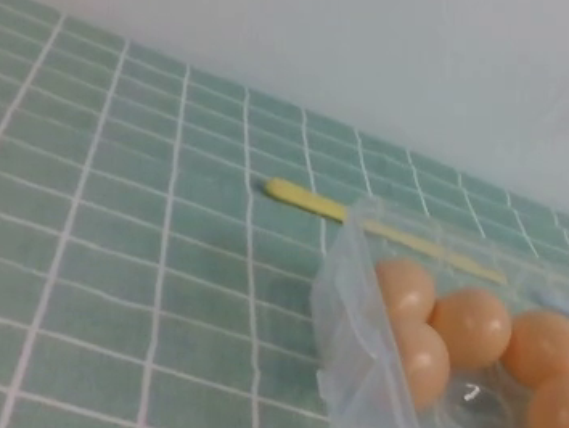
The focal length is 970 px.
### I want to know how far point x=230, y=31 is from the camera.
27.6 in.

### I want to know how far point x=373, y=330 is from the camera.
15.5 in.

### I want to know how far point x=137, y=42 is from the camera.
28.2 in.

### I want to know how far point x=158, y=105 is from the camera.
25.5 in.

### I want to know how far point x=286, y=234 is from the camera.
22.1 in.

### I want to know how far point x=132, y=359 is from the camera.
15.9 in.

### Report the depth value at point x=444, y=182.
29.2 in.

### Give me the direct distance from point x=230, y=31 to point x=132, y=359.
13.9 in.

